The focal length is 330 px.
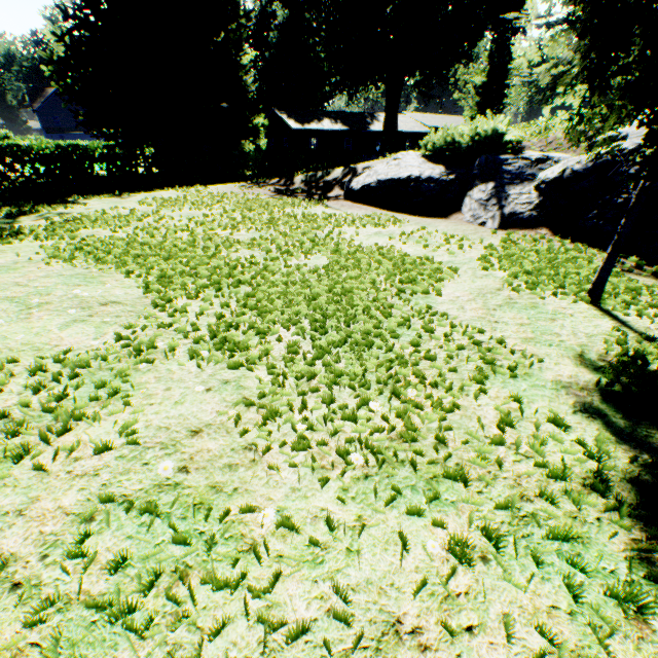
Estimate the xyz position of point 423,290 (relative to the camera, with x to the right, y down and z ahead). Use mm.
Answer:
(1197, -491, 4188)

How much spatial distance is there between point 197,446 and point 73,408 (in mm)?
1007

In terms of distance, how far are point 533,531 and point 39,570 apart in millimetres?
2317

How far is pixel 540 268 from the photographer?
193 inches

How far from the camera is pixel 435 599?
142 centimetres

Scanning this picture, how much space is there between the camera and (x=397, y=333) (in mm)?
3252

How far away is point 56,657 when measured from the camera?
1135mm

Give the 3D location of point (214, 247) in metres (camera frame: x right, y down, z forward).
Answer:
(-2.06, -1.47, 5.92)

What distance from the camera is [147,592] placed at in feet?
4.57

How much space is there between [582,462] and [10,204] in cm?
1242

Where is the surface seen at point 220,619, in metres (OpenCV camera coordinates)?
(-0.44, 1.17, 1.33)

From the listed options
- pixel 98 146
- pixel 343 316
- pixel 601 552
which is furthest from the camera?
pixel 98 146

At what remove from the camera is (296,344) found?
10.0 feet

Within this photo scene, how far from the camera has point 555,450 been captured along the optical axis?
6.91 feet

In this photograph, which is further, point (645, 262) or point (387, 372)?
point (645, 262)

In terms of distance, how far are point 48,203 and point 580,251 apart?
42.7ft

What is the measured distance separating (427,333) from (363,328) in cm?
66

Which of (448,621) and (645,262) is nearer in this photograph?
(448,621)

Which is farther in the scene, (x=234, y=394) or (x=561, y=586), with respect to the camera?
(x=234, y=394)

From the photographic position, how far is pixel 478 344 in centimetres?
312

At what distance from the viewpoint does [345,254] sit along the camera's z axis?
550 centimetres

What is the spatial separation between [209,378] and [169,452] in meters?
0.75

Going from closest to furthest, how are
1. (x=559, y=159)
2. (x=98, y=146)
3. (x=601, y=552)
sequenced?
(x=601, y=552)
(x=559, y=159)
(x=98, y=146)
